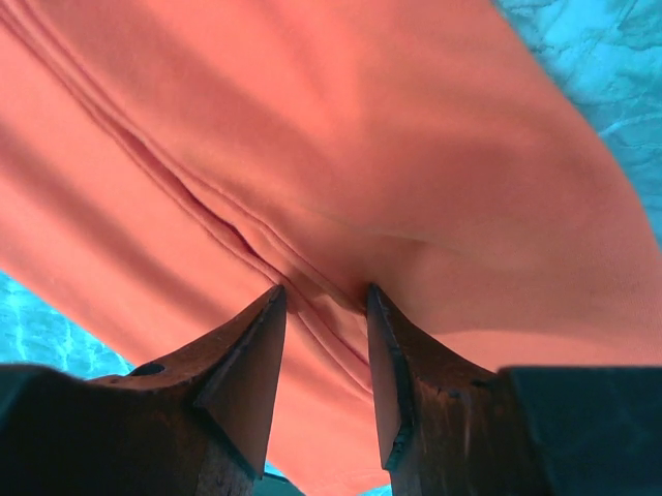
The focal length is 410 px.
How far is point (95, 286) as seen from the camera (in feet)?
0.58

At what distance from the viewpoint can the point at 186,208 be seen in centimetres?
14.2

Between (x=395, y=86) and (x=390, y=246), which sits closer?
(x=395, y=86)

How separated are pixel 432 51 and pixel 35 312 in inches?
9.29

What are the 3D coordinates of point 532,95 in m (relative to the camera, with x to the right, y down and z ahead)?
(0.046, -0.036, 0.096)

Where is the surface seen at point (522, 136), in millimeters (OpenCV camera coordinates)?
(47, -28, 103)

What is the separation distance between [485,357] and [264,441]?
0.09m

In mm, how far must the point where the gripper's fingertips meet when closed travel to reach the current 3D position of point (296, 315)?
18

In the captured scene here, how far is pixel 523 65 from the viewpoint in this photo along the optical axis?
0.09m

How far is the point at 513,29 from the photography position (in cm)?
9.0

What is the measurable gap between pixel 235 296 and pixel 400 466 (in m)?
0.11

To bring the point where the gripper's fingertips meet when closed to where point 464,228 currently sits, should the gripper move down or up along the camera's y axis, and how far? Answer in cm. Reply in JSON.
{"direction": "up", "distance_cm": 2.4}

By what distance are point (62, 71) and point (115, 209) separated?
1.90 inches

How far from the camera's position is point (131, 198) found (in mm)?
146

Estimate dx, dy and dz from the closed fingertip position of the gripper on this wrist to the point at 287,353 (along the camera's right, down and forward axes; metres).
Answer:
(-0.018, 0.029, 0.030)

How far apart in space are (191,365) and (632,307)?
0.13 metres

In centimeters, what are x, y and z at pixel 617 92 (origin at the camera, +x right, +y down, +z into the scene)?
(6.4, -3.6, 9.3)

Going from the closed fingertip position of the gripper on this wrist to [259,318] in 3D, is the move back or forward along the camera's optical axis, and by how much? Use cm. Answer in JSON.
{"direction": "back", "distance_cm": 3.9}

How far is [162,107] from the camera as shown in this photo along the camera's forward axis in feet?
0.39

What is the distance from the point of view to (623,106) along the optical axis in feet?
0.31

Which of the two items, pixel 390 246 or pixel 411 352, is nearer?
pixel 411 352

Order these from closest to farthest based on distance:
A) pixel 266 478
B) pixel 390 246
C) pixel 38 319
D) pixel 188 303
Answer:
pixel 390 246 → pixel 188 303 → pixel 38 319 → pixel 266 478

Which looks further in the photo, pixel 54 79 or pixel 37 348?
pixel 37 348

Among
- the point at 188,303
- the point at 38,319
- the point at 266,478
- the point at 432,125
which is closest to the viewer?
the point at 432,125

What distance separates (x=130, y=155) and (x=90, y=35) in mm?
37

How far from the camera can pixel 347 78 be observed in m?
0.10

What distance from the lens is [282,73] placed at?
109 millimetres
